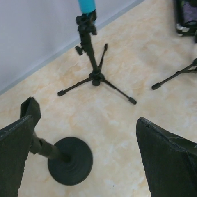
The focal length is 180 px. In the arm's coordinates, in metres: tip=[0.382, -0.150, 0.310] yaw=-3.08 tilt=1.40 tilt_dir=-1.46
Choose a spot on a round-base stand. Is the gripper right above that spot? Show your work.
Round-base stand: at (72, 162)
Going straight down, the gripper lands at: (117, 170)
Offset right in the image ≈ -0.099 m
Offset up in the image ≈ 0.019 m
Image right, in the arm's axes = (cos(yaw), sin(yaw)) = (cos(-3.08), sin(-3.08)) = (-0.998, -0.062)
Image up, in the arm's axes = (-sin(yaw), cos(yaw)) = (0.062, -0.998)
Move = offset right × image right + offset up × image up = -0.099 × (-0.998, -0.062) + 0.019 × (0.062, -0.998) = (0.100, -0.013) m
Target = tip + move = (0.382, -0.150) + (0.100, -0.013) = (0.482, -0.163) m
Length of the move = √(0.100² + (-0.013)²) = 0.101 m
Lined up (within 0.02 m)? 0.101 ≥ 0.02, so no
